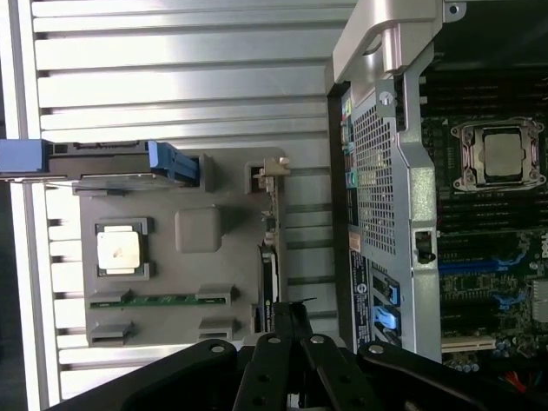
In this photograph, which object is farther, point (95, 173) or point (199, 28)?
point (199, 28)

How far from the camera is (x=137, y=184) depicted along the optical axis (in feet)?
0.92

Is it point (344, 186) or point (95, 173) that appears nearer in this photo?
point (95, 173)

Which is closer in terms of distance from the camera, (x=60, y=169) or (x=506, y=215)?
(x=60, y=169)

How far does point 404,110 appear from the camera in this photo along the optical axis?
22.2 cm

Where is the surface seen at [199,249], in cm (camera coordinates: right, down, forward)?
(-5.0, 3.0, 22.8)

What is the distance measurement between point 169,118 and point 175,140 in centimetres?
2.4

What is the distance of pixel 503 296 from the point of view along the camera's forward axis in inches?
14.27

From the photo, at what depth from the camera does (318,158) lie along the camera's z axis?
0.38 metres

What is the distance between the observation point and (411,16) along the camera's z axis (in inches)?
8.02

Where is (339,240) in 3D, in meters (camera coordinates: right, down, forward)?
(0.069, 0.037, 0.360)

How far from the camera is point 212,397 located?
0.10m

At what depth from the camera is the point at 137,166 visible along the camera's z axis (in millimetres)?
214

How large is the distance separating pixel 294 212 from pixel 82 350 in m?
0.28

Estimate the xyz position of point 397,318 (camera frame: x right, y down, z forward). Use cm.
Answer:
(8.3, 7.6, 22.9)

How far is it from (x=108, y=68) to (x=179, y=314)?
0.28 m

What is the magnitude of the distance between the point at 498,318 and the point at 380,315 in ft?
0.66

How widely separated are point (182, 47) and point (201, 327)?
29.9 cm

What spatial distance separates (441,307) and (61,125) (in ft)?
1.50

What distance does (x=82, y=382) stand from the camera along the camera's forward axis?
14.76 inches

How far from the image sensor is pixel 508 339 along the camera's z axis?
0.36m
